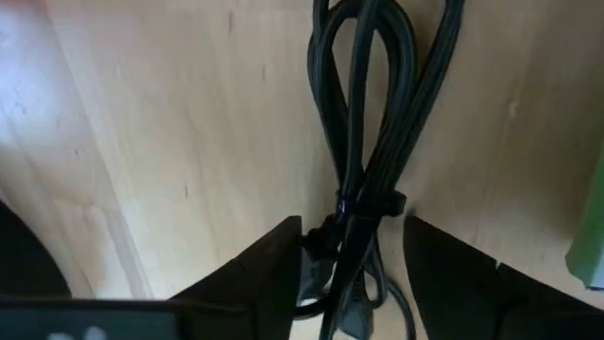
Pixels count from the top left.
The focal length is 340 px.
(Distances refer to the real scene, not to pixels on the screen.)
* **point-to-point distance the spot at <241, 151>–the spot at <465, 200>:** 6.8 cm
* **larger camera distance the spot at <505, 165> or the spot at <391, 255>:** the spot at <391, 255>
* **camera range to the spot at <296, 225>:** 9.8 cm
